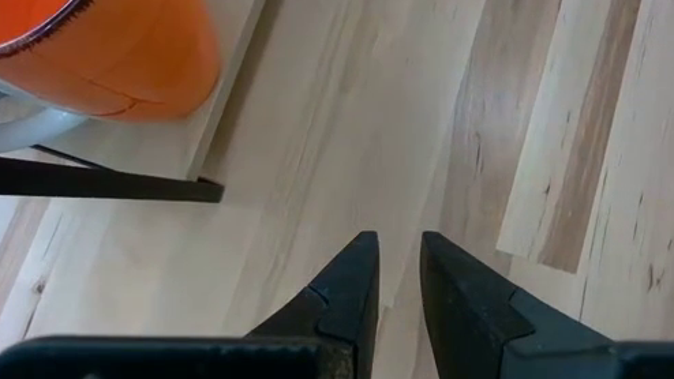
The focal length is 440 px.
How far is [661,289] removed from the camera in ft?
0.722

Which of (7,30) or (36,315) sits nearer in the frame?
(7,30)

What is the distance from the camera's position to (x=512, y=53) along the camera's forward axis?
25.2 cm

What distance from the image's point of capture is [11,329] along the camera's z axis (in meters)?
0.274

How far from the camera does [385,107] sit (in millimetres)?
259

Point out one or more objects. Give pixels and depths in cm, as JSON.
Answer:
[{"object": "orange mug", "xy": [62, 15], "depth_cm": 12.6}]

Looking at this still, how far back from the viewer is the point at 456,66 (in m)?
0.257

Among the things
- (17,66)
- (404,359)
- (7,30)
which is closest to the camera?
(17,66)

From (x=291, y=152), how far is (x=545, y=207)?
0.484 feet

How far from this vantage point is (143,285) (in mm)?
265

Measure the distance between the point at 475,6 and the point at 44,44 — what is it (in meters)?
0.224

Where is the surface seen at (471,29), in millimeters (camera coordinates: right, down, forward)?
(81, -97, 259)

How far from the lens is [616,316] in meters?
0.222

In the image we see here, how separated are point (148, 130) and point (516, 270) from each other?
20.7cm

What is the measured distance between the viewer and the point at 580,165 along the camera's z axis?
236mm

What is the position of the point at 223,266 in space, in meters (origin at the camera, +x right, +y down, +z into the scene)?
(-0.065, 0.044, 0.259)

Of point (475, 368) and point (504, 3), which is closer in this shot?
point (475, 368)

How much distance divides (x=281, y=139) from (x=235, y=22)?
7.0 cm
